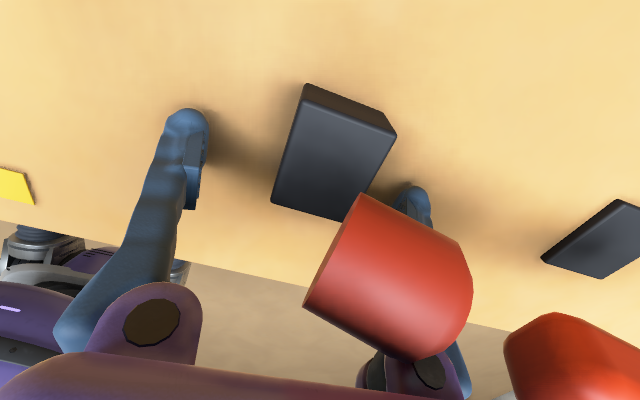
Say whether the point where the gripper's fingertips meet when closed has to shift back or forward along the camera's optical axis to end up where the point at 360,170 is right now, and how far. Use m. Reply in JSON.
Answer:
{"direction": "back", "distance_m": 0.029}

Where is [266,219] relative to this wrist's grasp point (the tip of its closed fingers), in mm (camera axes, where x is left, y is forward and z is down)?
(27, 24, 27)

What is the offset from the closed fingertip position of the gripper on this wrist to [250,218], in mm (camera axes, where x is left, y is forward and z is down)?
(37, 24, 26)

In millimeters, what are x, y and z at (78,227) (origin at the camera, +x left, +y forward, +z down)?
(156, 163, 18)

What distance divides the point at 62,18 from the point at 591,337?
0.200 metres

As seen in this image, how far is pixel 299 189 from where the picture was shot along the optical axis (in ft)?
0.366

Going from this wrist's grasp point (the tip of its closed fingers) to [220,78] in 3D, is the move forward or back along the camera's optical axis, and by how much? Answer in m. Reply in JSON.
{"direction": "back", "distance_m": 0.024}

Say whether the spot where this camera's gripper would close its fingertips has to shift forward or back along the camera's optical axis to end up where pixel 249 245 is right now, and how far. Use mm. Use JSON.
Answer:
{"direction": "forward", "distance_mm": 38}

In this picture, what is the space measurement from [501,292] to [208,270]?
146.7 centimetres

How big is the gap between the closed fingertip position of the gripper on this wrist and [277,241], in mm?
60

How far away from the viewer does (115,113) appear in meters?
0.120

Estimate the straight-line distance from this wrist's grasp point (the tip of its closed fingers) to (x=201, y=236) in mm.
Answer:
89

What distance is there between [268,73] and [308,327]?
1.931 meters

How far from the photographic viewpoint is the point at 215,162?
0.135 meters

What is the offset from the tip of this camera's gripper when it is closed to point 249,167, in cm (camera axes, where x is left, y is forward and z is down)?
(3.2, 0.2, -0.3)

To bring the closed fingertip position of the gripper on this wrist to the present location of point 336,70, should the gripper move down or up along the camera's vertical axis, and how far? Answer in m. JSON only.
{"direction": "up", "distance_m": 0.041}

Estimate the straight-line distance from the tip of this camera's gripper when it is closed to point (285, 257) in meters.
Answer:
0.074

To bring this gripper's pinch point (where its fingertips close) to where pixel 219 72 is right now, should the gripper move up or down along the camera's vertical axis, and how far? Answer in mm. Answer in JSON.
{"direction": "up", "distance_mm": 41}

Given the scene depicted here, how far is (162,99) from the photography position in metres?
0.116

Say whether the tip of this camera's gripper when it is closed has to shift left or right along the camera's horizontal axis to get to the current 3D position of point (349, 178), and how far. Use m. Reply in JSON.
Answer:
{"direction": "right", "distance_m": 0.019}
